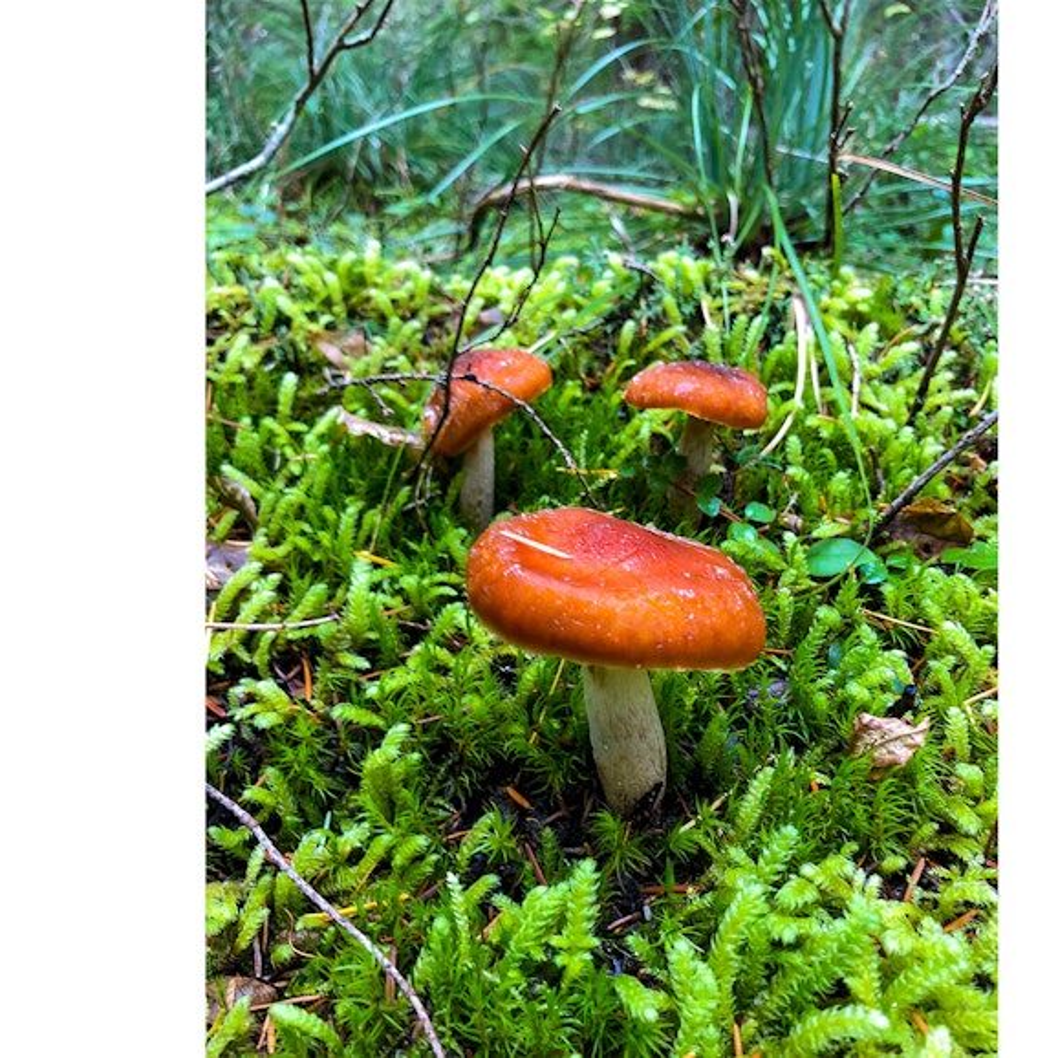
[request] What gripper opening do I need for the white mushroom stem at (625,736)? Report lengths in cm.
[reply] around 1.8 cm
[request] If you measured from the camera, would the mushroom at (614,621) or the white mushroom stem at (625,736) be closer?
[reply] the mushroom
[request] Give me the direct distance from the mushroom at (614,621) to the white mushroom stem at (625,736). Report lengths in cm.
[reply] around 6.3 cm
